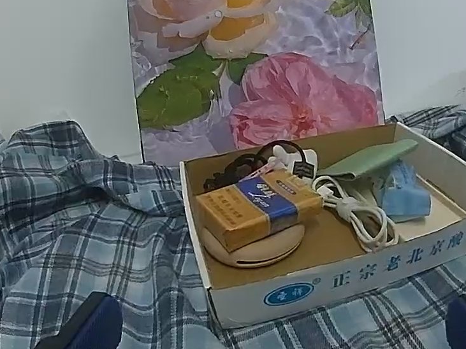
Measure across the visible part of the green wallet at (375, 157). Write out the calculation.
Physical span ≈ 8.5 cm
Edge pixels: (331, 176), (416, 141)
Span in the image = √((416 − 331)² + (176 − 141)²) = 92 px
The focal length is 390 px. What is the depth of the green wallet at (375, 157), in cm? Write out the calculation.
Depth = focal length × physical span ÷ span in the image = 390 × 8.5 ÷ 92 = 36.0 cm
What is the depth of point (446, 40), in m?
0.571
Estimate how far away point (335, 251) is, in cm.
28.8
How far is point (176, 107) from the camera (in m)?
0.439
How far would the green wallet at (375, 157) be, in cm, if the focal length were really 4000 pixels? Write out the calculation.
Depth = focal length × physical span ÷ span in the image = 4000 × 8.5 ÷ 92 = 369.6 cm
